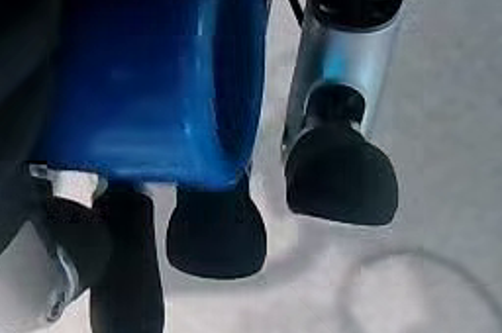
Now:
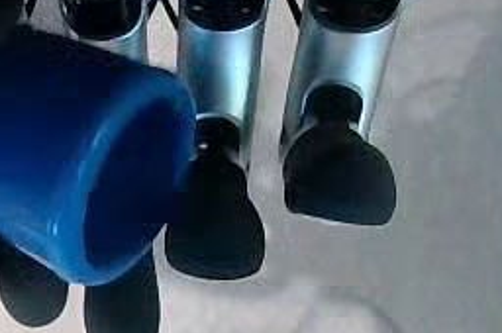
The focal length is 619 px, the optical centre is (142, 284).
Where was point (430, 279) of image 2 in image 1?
[444, 214]
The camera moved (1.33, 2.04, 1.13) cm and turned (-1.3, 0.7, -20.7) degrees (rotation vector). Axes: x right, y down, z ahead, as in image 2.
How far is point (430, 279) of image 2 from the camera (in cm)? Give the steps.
Match in image 1: (444, 214)
Lens distortion: small
With the camera's turn undone = (444, 214) rotated by (1.3, -0.7, 20.7) degrees = (443, 310)
Disparity in y = 310 − 279 = 31 px
Pixels from centre = 310 − 284 = 26 px
Depth = (focal length × move down − pixels from centre × move ahead) / disparity = (619 × 2.04 − 26 × 1.13) / 31 = (1262.76 − 29.38) / 31 = 1233.38 / 31 = 39.8 cm
